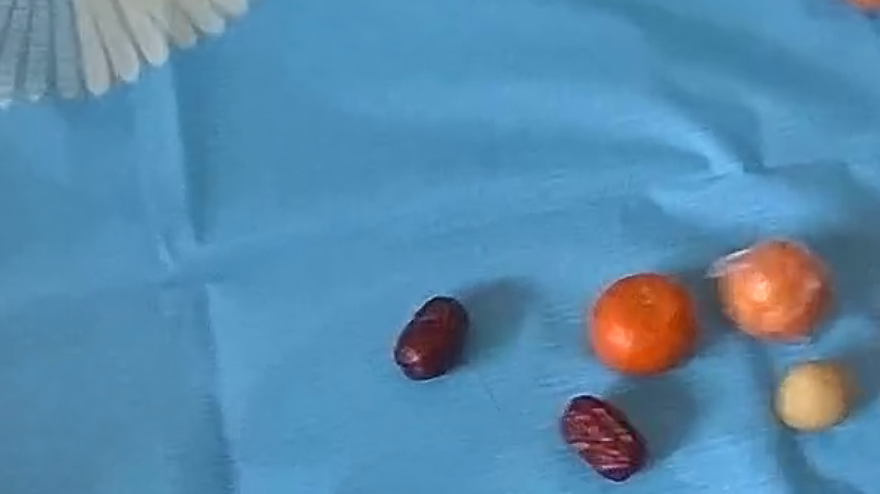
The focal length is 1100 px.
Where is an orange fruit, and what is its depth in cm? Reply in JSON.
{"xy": [643, 320], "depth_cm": 38.8}
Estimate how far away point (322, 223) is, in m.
0.414
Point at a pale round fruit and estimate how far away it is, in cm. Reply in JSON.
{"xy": [815, 394], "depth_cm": 38.8}
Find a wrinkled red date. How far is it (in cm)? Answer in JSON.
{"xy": [594, 426], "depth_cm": 37.7}
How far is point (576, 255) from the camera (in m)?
0.419
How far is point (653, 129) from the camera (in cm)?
44.2
